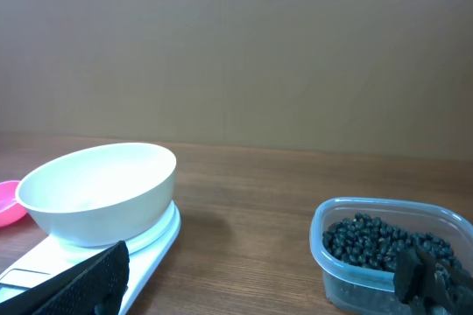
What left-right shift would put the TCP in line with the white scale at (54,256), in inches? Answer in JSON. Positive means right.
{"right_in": -9.5}
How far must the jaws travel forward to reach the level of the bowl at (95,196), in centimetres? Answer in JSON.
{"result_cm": 25.7}
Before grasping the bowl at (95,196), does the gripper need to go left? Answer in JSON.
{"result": true}
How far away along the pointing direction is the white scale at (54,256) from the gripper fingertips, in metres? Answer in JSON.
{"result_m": 0.168}
